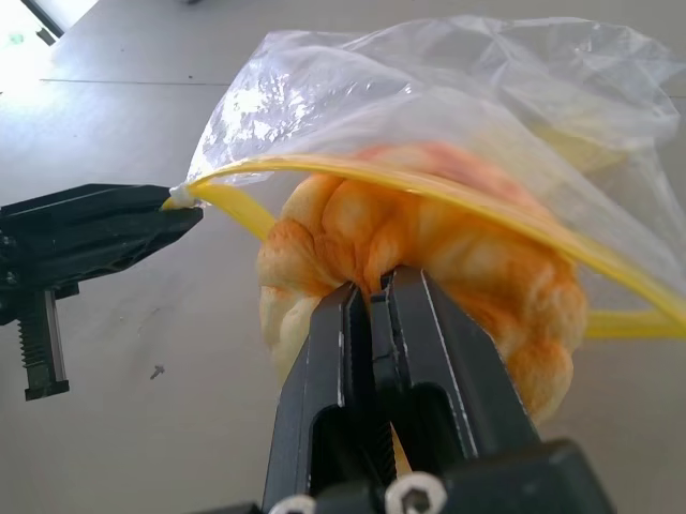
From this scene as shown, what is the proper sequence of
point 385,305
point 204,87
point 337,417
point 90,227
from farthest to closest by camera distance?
1. point 204,87
2. point 90,227
3. point 385,305
4. point 337,417

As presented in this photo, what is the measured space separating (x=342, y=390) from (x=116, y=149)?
29.8cm

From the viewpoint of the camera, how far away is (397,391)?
63 mm

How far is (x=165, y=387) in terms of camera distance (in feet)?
0.607

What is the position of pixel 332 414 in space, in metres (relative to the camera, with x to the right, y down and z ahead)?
(-0.001, 0.023, 0.061)

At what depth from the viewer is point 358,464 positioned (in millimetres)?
61

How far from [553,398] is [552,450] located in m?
0.053

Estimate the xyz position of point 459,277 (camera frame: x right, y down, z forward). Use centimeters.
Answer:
(2.7, 0.5, 9.5)

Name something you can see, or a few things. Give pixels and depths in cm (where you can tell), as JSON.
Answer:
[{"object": "orange snack", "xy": [429, 257], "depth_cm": 9.7}, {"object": "clear plastic bag", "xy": [429, 96]}]

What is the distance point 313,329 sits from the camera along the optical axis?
0.079 m

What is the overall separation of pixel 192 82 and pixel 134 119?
0.172 ft

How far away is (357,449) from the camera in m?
0.062

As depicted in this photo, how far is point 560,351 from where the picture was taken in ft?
0.304

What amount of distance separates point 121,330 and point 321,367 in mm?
172

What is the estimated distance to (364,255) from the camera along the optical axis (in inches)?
3.90

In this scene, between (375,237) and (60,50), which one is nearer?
(375,237)

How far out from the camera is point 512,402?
0.057m
